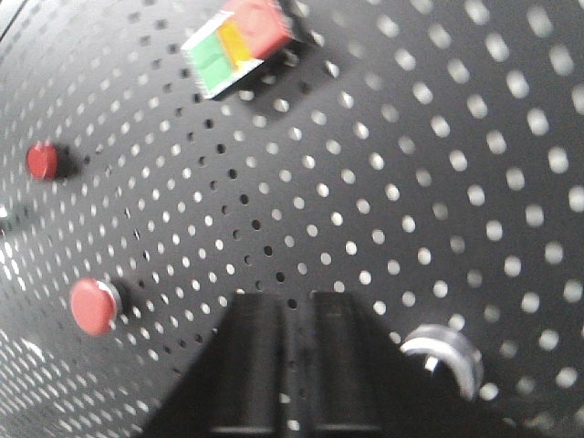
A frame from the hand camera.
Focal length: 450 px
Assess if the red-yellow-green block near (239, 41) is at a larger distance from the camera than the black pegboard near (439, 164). Yes
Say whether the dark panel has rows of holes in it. Yes, the panel is covered with rows of small round holes.
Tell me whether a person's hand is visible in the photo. No, none is visible.
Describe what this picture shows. A black perforated panel, seen at a tilt, holds two round red pieces, a colourful striped block and a round silver-white piece, with dark blurry gripper fingers at the bottom.
